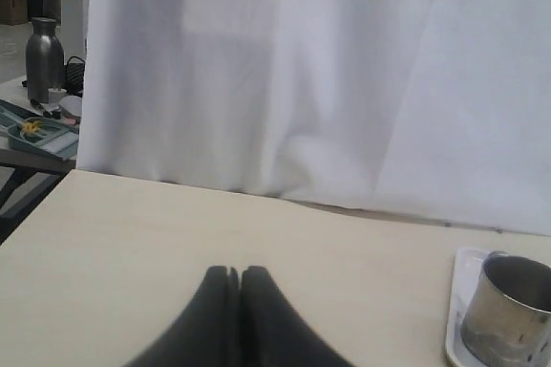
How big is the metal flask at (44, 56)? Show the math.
True span ≈ 17.3 cm
Edges: (44, 18), (44, 102)
Span in the image = 102 - 18 = 84 px
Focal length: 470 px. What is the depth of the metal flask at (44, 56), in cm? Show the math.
Depth = focal length * true span / span in the image = 470 * 17.3 / 84 = 96.8 cm
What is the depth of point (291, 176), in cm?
68.3
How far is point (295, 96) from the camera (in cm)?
63.4
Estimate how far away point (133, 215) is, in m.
0.604
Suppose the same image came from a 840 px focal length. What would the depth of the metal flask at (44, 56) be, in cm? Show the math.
Depth = focal length * true span / span in the image = 840 * 17.3 / 84 = 173.0 cm
